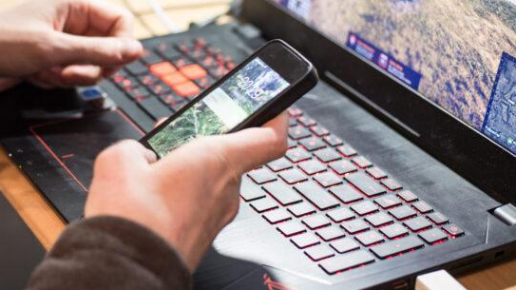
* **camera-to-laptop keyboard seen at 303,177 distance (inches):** 33
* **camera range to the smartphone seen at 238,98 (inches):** 31
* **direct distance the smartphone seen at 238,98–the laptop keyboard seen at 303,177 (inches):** 3
